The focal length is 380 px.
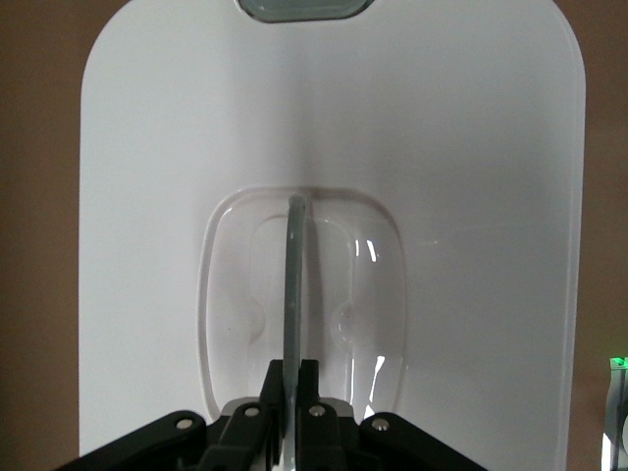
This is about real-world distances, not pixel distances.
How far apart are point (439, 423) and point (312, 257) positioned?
10.5 centimetres

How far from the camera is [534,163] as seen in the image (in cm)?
18.0

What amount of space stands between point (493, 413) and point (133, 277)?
0.667 ft

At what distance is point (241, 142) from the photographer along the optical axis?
0.203m

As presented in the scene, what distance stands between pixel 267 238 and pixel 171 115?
85 millimetres

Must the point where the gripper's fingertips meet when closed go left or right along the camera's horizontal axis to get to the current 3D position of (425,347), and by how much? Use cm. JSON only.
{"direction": "right", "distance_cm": 6.5}

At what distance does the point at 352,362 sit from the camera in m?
0.197

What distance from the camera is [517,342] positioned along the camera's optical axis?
18.5cm

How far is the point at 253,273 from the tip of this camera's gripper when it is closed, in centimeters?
6.3

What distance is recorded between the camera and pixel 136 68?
0.199 meters

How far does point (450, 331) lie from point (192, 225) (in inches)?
5.82

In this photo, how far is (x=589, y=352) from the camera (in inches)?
7.18

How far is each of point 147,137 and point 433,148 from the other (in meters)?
0.151

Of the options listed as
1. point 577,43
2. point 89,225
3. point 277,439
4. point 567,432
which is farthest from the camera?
point 89,225

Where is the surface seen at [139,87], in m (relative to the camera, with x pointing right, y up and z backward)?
(-0.095, 0.081, -0.202)

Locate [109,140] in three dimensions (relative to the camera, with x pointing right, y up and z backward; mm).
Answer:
(-113, 54, -205)

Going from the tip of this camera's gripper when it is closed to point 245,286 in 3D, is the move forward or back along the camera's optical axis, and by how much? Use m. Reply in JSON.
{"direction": "forward", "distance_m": 0.040}

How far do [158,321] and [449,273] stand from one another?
0.528 ft

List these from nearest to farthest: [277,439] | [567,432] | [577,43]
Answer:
[277,439] < [577,43] < [567,432]

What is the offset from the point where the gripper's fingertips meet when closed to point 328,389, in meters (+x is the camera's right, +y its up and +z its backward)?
(0.016, -0.014, -0.029)

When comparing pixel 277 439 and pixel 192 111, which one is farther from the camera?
pixel 192 111

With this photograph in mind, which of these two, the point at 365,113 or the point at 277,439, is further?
the point at 365,113

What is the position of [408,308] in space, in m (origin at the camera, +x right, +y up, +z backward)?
(0.047, -0.035, -0.194)

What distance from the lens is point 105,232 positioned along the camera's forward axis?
0.211m

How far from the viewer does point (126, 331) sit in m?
0.215

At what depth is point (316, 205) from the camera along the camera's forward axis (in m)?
0.199
